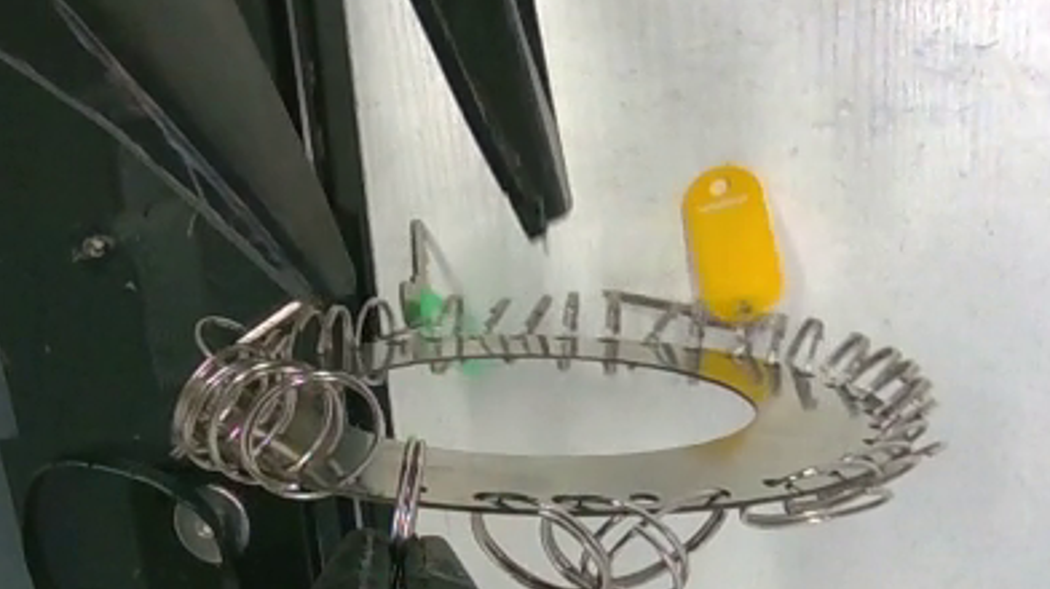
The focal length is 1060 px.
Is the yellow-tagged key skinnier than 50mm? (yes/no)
yes

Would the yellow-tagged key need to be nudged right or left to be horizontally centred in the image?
left

